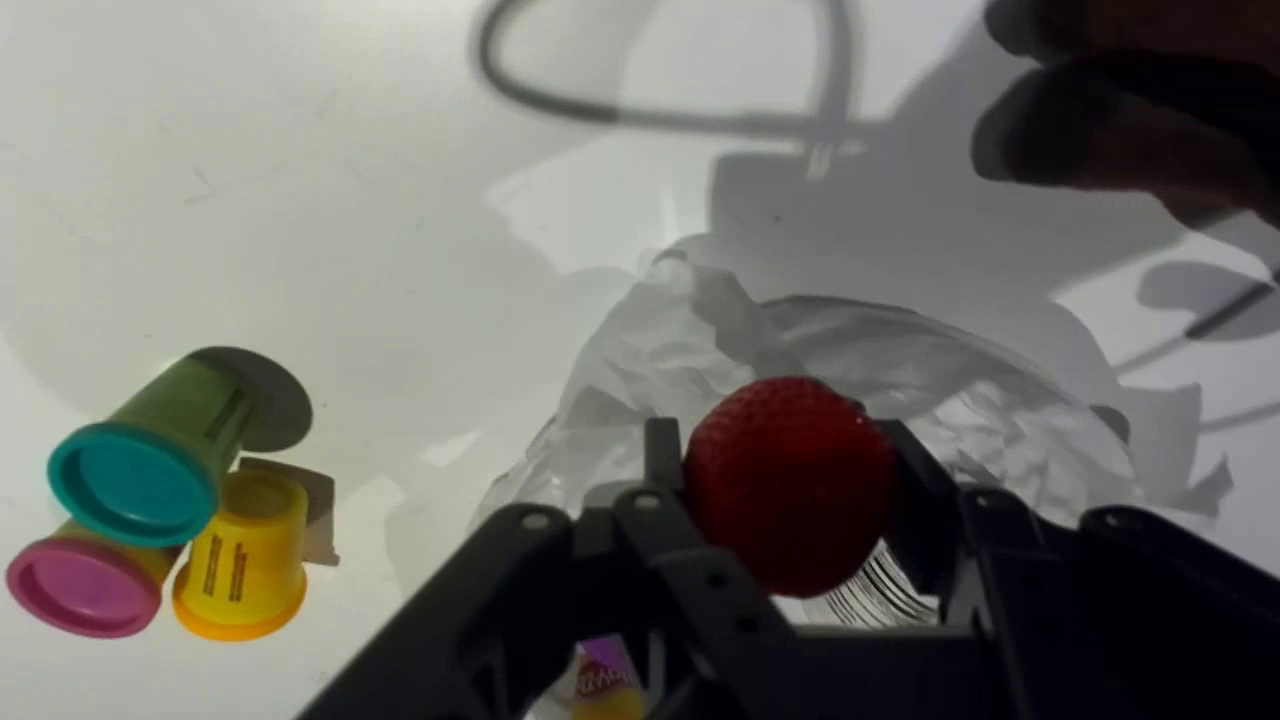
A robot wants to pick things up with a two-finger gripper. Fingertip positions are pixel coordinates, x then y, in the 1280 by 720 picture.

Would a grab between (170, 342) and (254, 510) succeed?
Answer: Yes

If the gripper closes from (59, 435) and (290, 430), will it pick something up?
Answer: Yes

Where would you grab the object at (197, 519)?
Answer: [[75, 378], [268, 486]]

